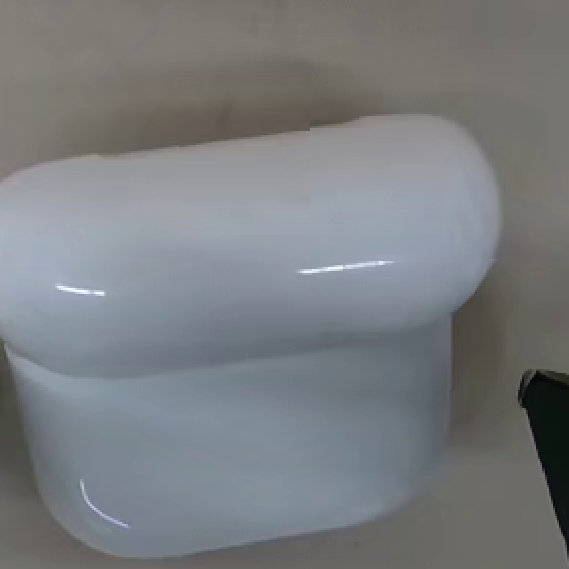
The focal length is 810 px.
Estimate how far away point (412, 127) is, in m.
0.08
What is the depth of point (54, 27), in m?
0.09
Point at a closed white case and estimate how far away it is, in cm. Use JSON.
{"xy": [235, 327], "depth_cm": 8.0}
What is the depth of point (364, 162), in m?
0.08
